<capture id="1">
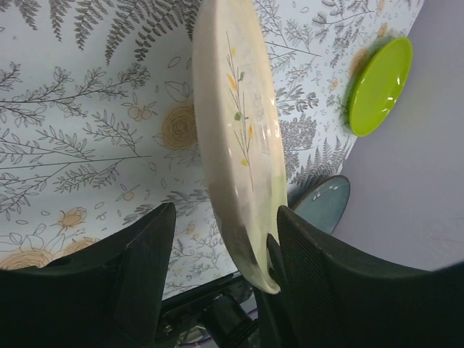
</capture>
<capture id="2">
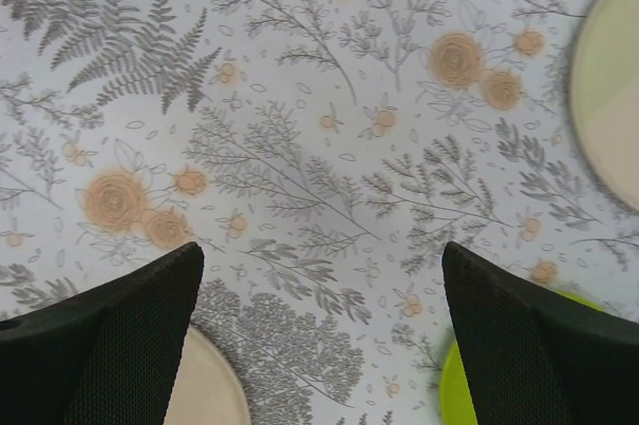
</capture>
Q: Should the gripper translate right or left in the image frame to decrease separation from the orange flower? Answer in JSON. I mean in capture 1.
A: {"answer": "left"}
